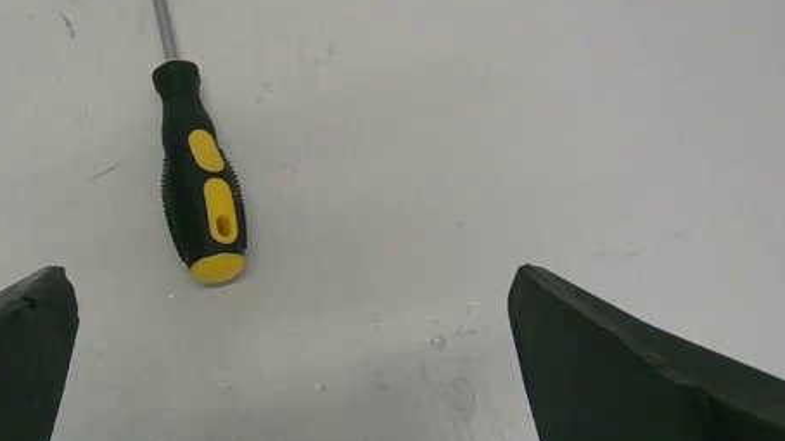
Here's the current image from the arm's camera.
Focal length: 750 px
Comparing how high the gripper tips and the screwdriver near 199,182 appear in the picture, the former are lower.
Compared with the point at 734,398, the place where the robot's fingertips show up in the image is higher.
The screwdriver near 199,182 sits 0.10 m from the gripper's fingertips.
